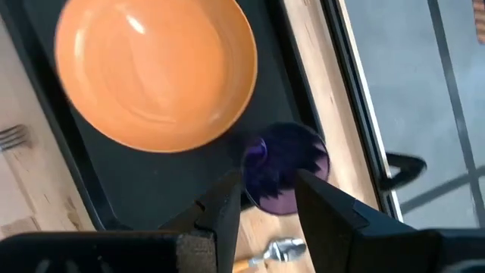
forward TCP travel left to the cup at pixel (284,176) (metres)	0.123
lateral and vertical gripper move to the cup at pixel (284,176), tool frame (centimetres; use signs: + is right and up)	+2.7, -6.9
